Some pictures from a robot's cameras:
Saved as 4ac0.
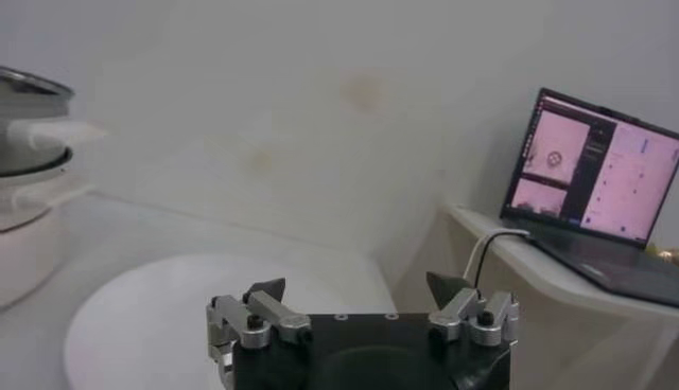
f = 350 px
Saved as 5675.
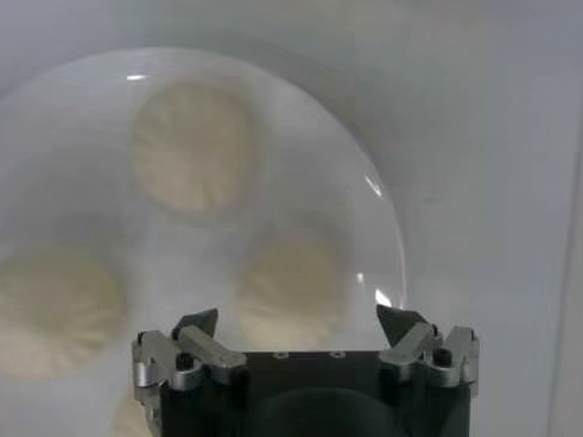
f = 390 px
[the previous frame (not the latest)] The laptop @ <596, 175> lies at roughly 0.670 m from the camera.
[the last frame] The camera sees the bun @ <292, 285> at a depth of 0.280 m.
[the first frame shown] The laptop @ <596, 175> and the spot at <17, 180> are 0.862 m apart.
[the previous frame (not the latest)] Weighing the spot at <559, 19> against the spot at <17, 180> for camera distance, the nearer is the spot at <17, 180>.
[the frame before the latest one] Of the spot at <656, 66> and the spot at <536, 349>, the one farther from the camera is the spot at <536, 349>.
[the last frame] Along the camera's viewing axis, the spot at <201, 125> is 0.256 m out.
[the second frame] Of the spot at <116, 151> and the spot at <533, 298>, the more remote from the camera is the spot at <533, 298>.
